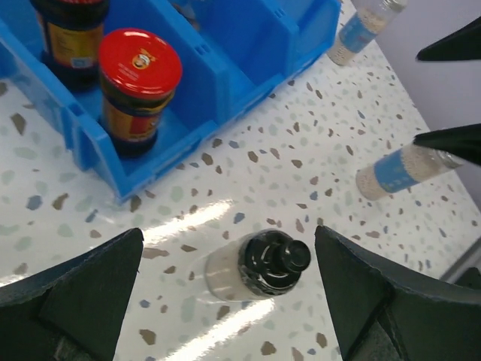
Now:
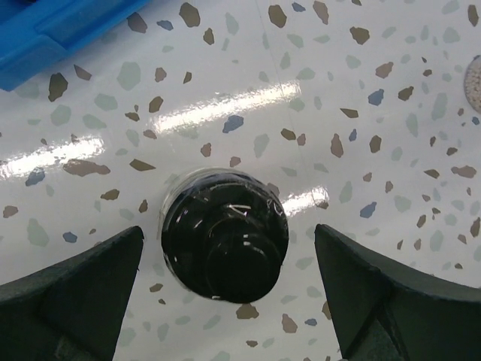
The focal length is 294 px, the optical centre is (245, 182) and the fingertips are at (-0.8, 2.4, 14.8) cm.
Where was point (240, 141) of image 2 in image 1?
[245, 228]
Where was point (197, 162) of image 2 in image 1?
[221, 243]
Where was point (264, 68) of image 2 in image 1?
[251, 184]
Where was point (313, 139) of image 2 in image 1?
[285, 223]
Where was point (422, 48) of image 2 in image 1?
[330, 167]
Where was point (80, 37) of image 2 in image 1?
[159, 174]
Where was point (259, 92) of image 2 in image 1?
[250, 198]
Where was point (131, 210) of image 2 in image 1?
[183, 279]
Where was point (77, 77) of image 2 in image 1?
[146, 196]
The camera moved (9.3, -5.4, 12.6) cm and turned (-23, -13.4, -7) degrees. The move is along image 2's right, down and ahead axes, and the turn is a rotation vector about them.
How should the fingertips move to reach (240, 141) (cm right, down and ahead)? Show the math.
Same point in image 1: (245, 228)
Lens distortion: small
Corrected for the turn = (245, 228) rotated by (23, 13.4, 7) degrees = (318, 112)
Shift in x = 318 - 240 = 78 px
Pixels from centre = 318 - 245 = 73 px
Depth = (focal length * move right - pixels from centre * move ahead) / shift = (294 * 9.3 - 73 * 12.6) / 78 = (2734.2 - 919.8) / 78 = 1814.4 / 78 = 23.3 cm
Right of the camera = (x - centre x) * depth / focal length = (240 - 245) * 23.3 / 294 = -0.4 cm
Down from the camera = (y - centre y) * depth / focal length = (141 - 182) * 23.3 / 294 = -3.2 cm
Offset = (right, down, depth) - fingertips = (-0.4, -3.2, 23.3) - (-0.8, 2.4, 14.8) = (0.4, -5.6, 8.5) cm
Between the fingers? no
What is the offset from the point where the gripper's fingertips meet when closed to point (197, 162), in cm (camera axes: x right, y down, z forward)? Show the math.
Same point in image 1: (221, 243)
Lens distortion: small
Corrected for the turn = (221, 243) rotated by (23, 13.4, 7) degrees = (291, 124)
Shift in x = 291 - 197 = 94 px
Pixels from centre = 291 - 245 = 46 px
Depth = (focal length * move right - pixels from centre * move ahead) / shift = (294 * 9.3 - 46 * 12.6) / 94 = (2734.2 - 579.6) / 94 = 2154.6 / 94 = 22.9 cm
Right of the camera = (x - centre x) * depth / focal length = (197 - 245) * 22.9 / 294 = -3.7 cm
Down from the camera = (y - centre y) * depth / focal length = (162 - 182) * 22.9 / 294 = -1.6 cm
Offset = (right, down, depth) - fingertips = (-3.7, -1.6, 22.9) - (-0.8, 2.4, 14.8) = (-2.9, -4.0, 8.1) cm
Between the fingers? no
